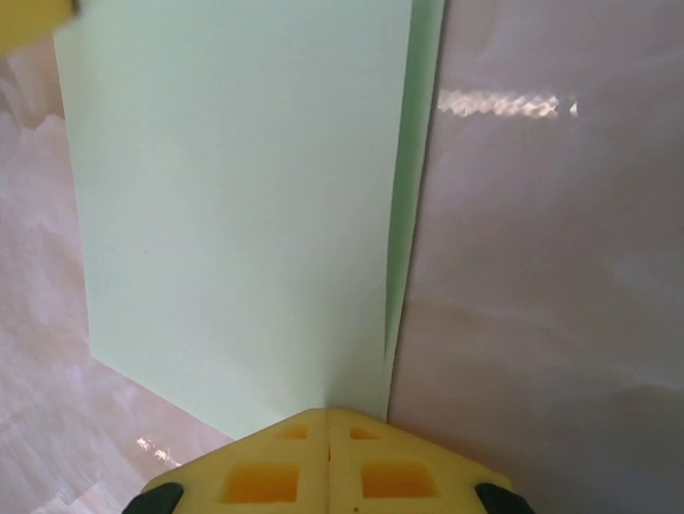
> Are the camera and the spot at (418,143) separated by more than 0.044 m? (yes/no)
yes
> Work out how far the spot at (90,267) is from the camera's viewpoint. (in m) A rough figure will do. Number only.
0.13
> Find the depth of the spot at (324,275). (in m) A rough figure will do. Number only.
0.08
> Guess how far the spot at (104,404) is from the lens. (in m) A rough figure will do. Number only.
0.14
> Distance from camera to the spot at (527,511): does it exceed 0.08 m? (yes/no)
no
